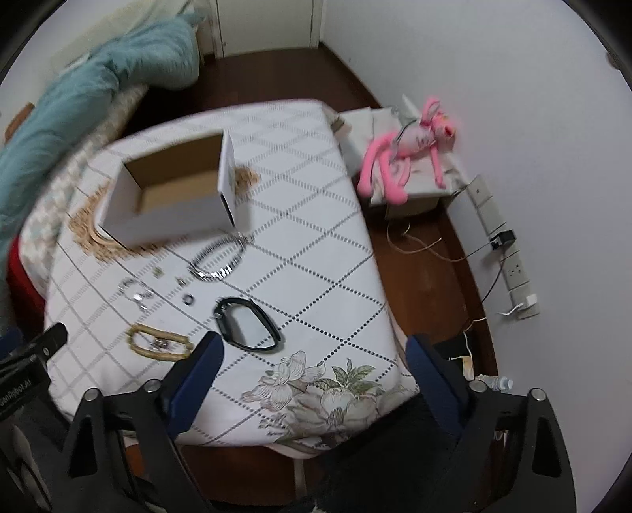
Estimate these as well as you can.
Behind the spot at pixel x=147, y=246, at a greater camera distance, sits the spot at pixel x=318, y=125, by 4.1 in.
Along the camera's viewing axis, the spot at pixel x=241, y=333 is 10.1 in out.
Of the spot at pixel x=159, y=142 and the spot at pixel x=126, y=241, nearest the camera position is the spot at pixel x=126, y=241.
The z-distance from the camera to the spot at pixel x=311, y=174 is 13.5 in.
